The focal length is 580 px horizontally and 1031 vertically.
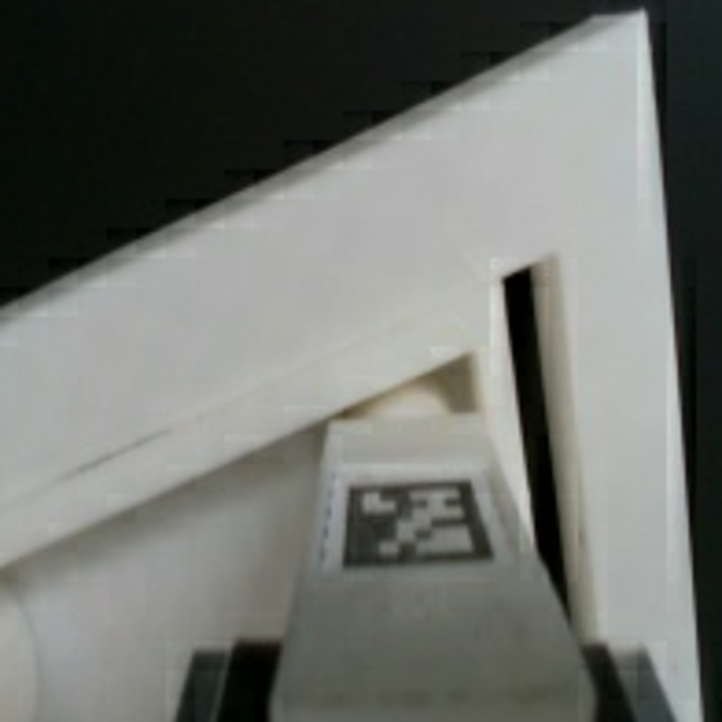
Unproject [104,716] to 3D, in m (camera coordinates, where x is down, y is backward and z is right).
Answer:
(0.053, -0.157, -0.068)

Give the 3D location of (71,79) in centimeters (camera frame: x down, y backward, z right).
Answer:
(-3.6, -13.6, -6.6)

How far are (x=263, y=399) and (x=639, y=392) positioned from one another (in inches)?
2.95

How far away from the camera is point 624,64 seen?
4.16 inches

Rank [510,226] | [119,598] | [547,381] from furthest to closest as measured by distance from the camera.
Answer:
[119,598]
[547,381]
[510,226]

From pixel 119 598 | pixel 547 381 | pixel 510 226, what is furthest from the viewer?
pixel 119 598

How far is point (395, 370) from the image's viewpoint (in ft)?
0.379

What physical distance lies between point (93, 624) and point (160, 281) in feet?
0.224

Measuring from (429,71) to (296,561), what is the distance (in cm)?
7.5

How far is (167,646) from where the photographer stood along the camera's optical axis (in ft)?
0.503

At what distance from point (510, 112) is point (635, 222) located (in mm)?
27

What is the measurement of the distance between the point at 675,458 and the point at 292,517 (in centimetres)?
8.7

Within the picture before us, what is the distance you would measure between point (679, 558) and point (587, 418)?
0.028 m

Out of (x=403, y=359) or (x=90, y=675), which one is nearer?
(x=403, y=359)

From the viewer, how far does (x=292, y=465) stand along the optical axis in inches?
5.71

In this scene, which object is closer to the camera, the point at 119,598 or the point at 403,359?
the point at 403,359

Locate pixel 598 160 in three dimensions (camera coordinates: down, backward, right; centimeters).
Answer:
(-2.1, -10.8, 4.4)

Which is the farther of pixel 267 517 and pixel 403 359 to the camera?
pixel 267 517

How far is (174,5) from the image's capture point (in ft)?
0.435

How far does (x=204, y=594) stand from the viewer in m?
0.151

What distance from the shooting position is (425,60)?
133 mm

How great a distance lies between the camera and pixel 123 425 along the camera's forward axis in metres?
0.119

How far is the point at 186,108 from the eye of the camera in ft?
0.446
